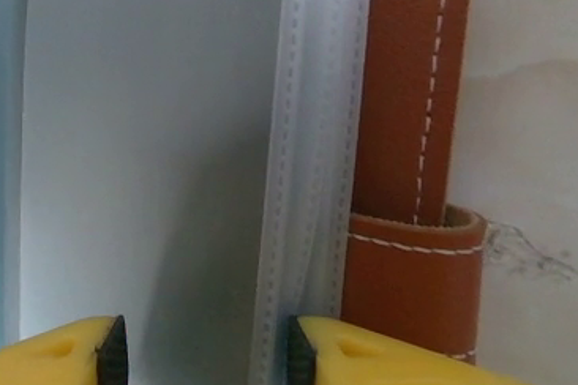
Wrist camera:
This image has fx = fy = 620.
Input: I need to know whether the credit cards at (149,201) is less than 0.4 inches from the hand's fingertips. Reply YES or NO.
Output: NO.
